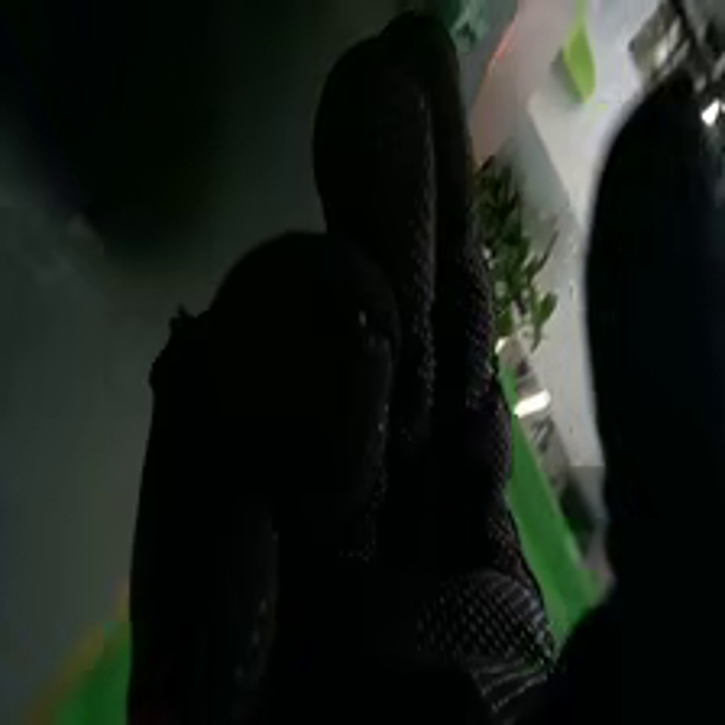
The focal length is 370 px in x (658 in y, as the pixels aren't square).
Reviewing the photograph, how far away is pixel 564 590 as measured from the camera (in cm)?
138.2

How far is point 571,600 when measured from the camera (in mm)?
1381

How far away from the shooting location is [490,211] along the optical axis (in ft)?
8.61
